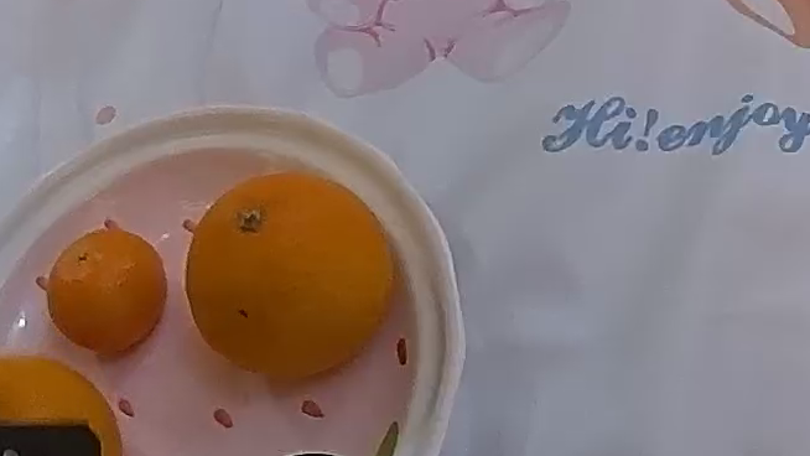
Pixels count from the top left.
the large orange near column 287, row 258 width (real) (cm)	6.2
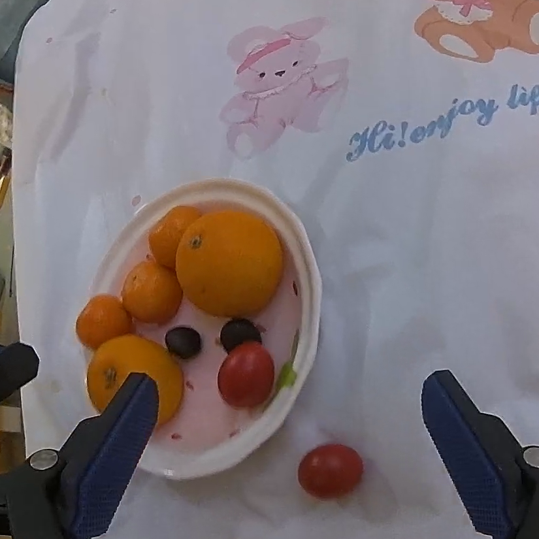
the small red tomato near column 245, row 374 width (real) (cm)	3.1
